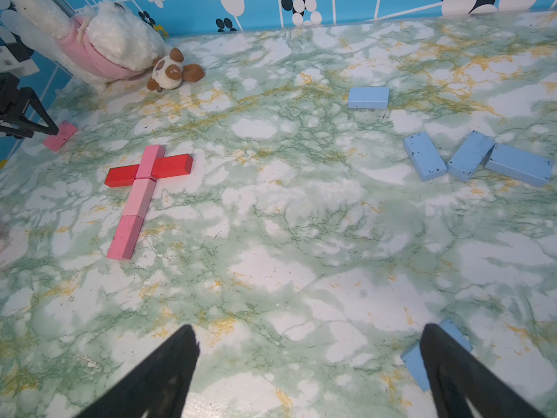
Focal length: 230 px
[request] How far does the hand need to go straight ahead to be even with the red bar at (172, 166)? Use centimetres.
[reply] 30.0
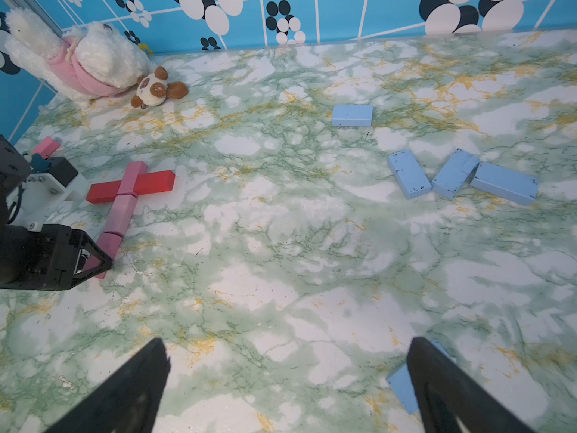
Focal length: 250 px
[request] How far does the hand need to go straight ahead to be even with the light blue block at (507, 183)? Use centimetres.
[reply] 21.4
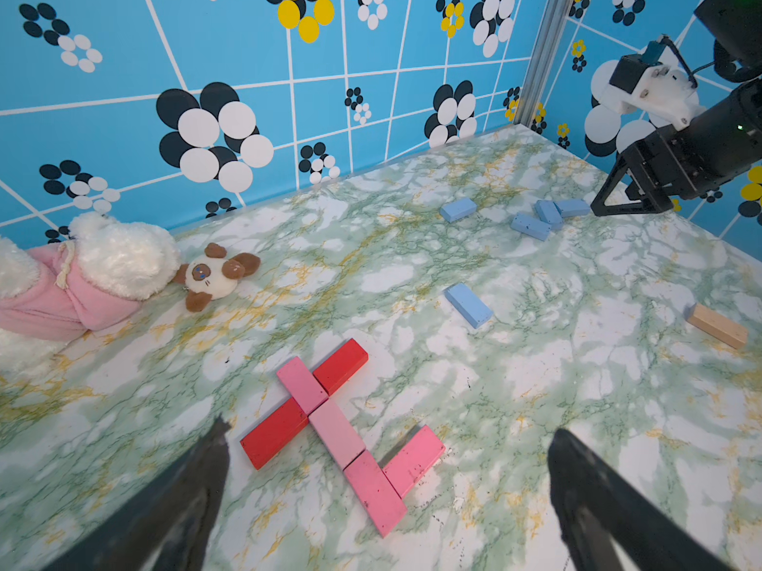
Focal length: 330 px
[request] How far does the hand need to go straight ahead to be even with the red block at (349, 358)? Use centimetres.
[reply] 23.5
